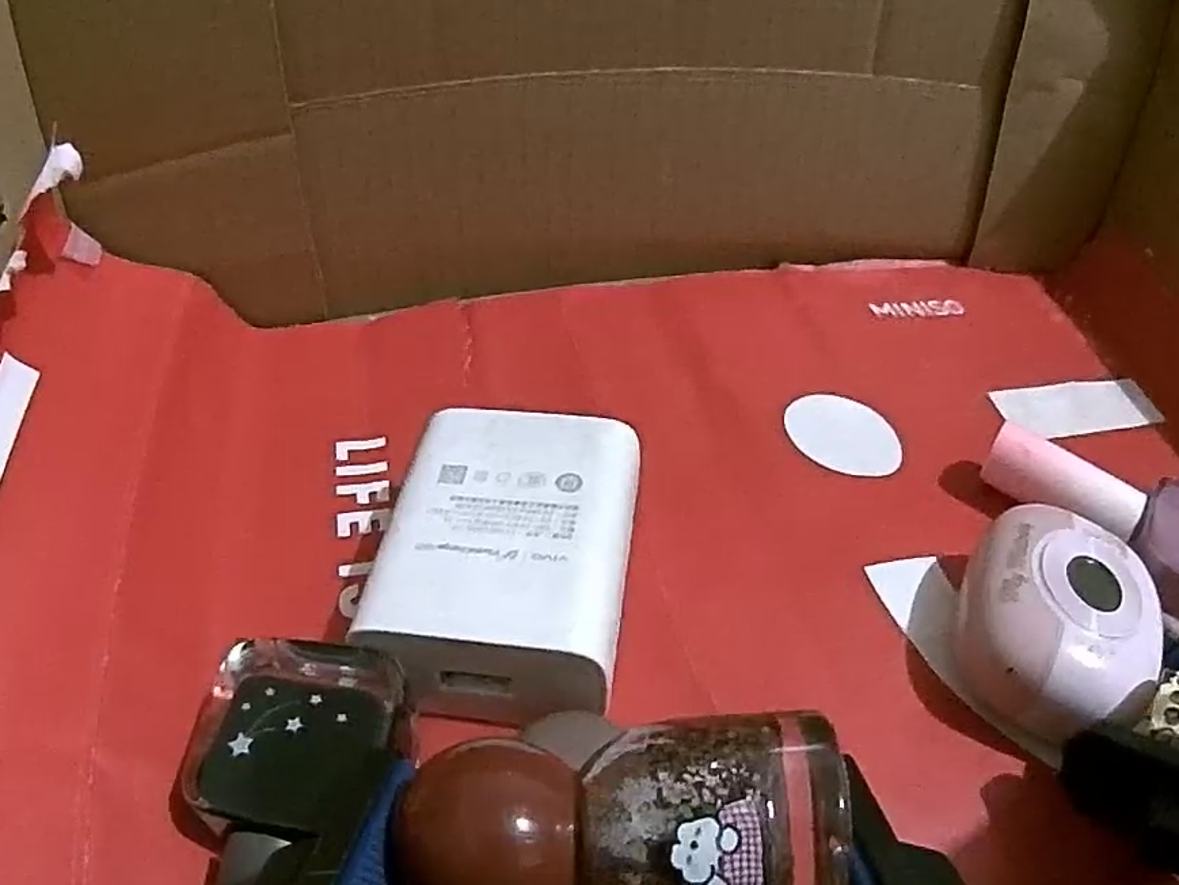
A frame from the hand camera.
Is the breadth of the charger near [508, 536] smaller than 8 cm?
Yes
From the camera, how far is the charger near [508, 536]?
14.5 cm
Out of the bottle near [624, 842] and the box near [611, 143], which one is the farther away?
The box
